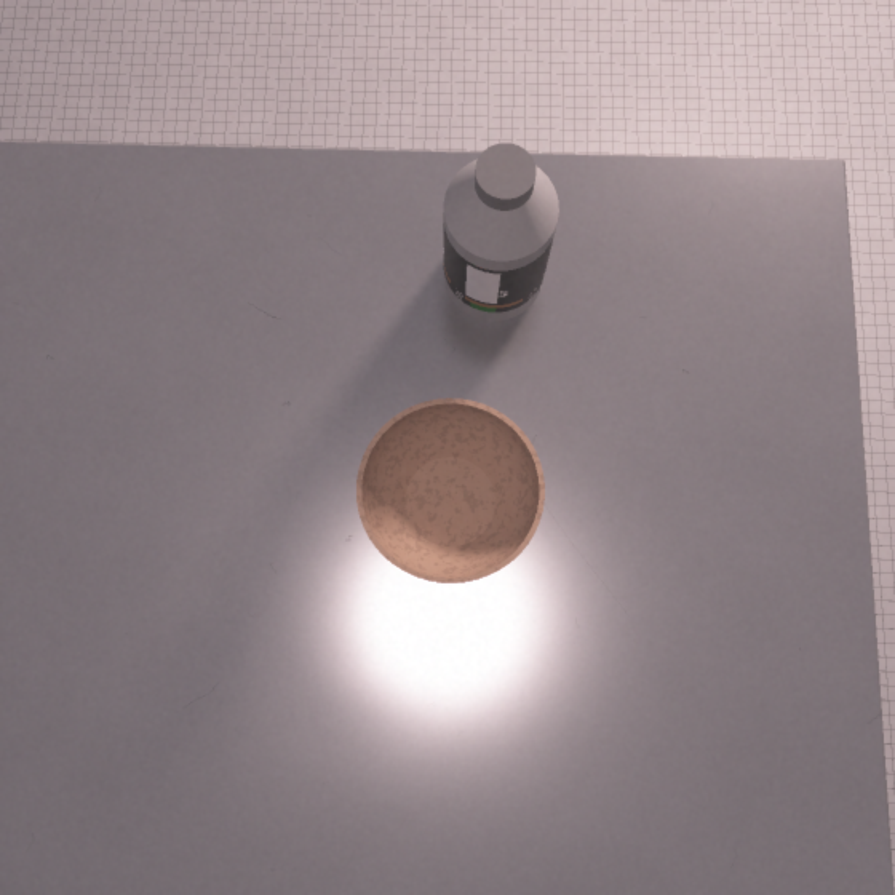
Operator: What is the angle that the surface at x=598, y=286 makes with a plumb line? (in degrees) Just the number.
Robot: 90
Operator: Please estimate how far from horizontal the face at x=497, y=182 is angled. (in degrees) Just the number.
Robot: 0
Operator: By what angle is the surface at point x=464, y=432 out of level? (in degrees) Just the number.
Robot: 54
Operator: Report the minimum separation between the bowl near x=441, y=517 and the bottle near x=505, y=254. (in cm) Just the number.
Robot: 6.2
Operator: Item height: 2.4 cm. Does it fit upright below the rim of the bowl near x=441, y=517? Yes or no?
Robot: Yes.
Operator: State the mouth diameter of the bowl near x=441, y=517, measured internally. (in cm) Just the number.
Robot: 9.6
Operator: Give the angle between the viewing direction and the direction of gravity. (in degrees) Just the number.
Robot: 13
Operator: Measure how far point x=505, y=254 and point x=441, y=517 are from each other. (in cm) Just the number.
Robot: 15.6
